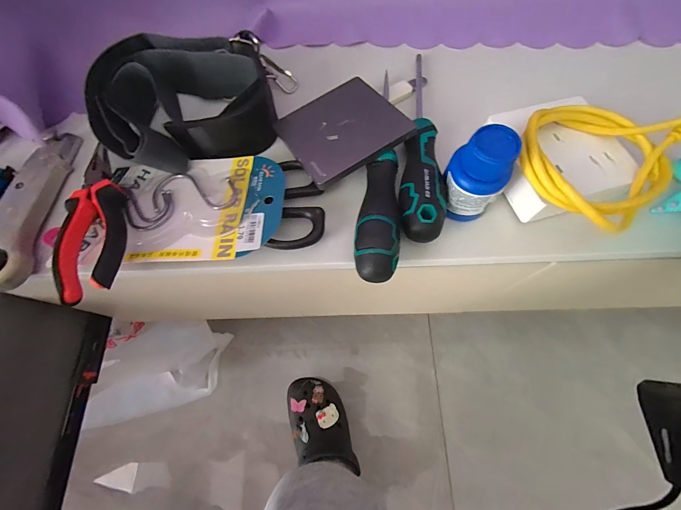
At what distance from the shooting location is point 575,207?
20.4cm

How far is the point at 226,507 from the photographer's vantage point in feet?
1.917

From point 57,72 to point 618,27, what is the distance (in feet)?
1.878

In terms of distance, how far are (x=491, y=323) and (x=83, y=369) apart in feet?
2.336

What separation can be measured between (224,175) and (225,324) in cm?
50.6

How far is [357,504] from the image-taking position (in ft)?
0.981

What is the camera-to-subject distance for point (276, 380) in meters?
0.650

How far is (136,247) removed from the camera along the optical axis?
9.05 inches

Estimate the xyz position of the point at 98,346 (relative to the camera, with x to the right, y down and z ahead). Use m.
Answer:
(-0.325, 0.123, 0.406)

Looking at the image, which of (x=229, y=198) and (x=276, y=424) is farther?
(x=276, y=424)

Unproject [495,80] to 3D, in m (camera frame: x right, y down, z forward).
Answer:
(0.150, -0.170, 0.298)

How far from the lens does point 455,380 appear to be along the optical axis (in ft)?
2.112

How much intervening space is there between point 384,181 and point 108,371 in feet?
1.501

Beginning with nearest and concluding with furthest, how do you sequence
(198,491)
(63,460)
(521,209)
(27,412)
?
(521,209)
(27,412)
(63,460)
(198,491)

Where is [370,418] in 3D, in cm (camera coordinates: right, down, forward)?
(5.7, 32.7, 61.9)

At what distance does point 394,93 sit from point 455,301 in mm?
310

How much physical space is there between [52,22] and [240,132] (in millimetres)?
218

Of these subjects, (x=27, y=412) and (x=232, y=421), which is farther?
(x=232, y=421)

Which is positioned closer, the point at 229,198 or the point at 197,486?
the point at 229,198

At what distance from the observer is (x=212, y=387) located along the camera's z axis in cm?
60.2

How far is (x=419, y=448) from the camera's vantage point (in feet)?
1.969

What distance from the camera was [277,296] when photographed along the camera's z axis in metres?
0.455

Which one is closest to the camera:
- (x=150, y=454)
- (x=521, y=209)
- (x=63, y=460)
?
(x=521, y=209)
